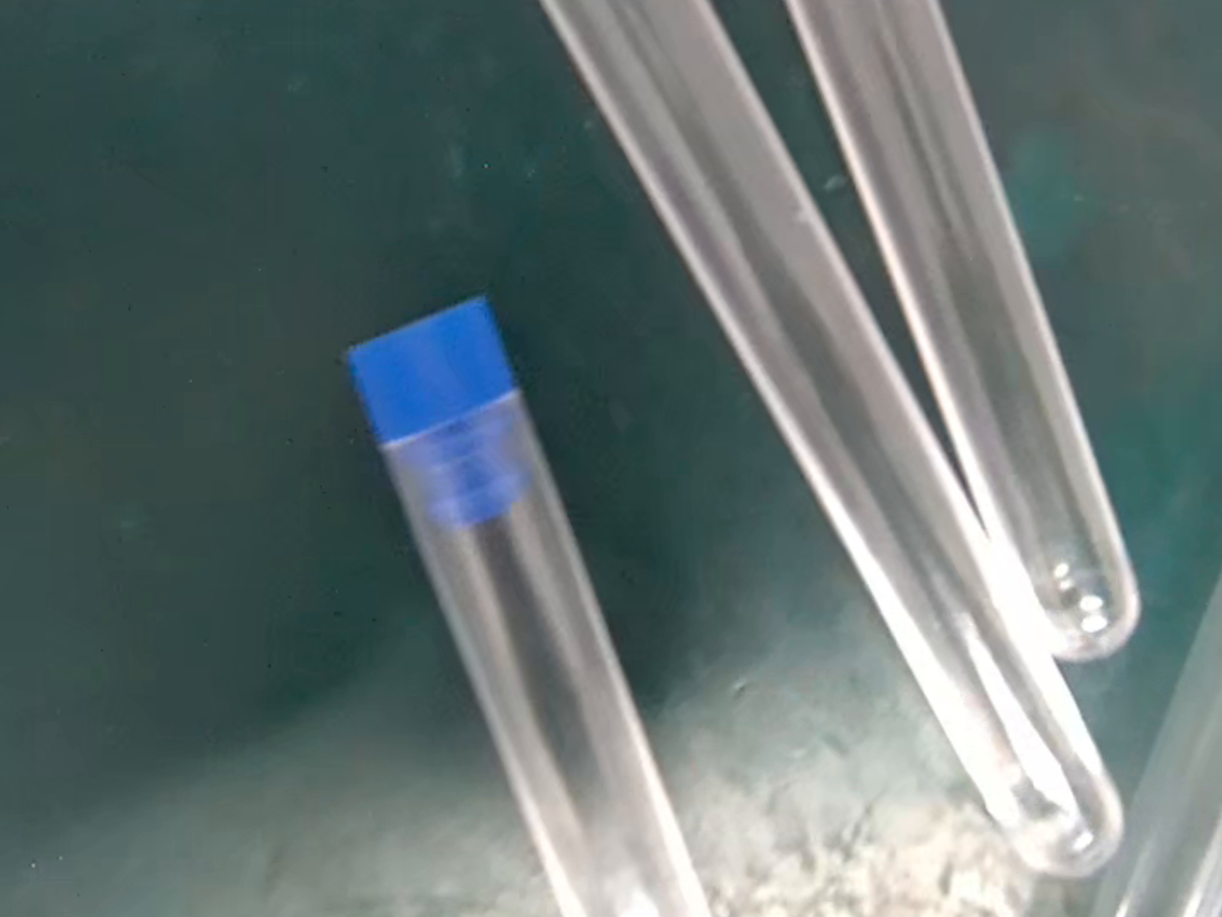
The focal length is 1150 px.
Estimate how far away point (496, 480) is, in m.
0.127
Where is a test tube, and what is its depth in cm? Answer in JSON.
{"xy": [689, 71], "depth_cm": 12.4}
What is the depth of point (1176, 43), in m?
0.133
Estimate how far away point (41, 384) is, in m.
0.120
